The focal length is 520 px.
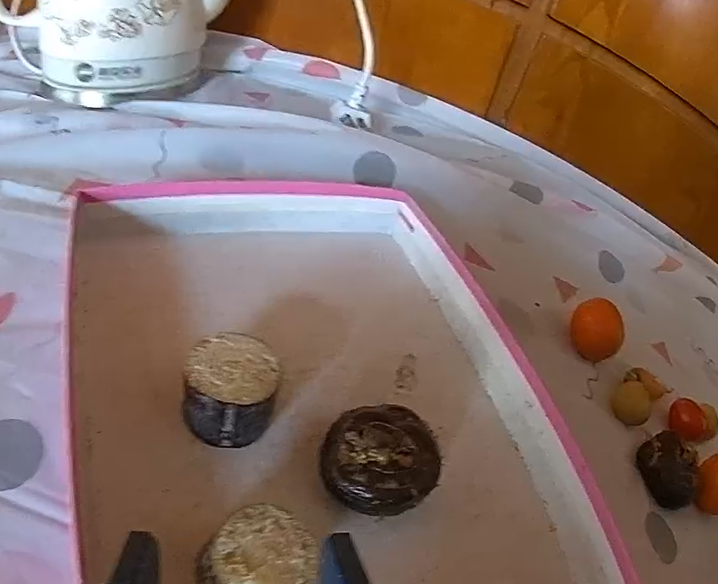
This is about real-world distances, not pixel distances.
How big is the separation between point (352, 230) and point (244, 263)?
76mm

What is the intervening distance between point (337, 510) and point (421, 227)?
0.171 metres

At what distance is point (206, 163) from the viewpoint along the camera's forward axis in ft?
1.087

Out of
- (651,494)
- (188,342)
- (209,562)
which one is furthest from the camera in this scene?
(651,494)

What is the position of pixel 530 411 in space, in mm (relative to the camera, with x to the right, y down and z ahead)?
(78, 49, 222)

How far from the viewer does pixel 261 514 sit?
0.461 ft

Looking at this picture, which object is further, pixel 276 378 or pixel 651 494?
pixel 651 494

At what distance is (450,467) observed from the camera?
20.7 centimetres

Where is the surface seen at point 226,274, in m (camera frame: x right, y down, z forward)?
(-0.064, -0.009, 0.252)

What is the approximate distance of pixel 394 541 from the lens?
17.4cm

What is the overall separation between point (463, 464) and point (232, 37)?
47.0 cm

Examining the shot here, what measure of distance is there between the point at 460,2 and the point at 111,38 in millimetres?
321

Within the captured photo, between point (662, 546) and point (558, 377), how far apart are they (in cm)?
11.4

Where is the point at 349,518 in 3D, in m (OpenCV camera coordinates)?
(-0.001, 0.080, 0.175)

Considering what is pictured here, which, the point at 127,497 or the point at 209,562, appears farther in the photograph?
the point at 127,497

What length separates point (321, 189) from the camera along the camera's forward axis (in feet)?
0.962

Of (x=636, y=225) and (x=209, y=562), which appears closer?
(x=209, y=562)

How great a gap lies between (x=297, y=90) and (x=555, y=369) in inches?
13.92

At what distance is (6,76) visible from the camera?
1.323 feet

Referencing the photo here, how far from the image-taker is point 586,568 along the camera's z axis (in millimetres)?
180

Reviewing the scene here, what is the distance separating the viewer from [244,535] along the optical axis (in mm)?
134

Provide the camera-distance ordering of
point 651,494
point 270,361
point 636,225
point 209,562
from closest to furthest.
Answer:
point 209,562 < point 270,361 < point 651,494 < point 636,225

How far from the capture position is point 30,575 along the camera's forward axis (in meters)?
0.122
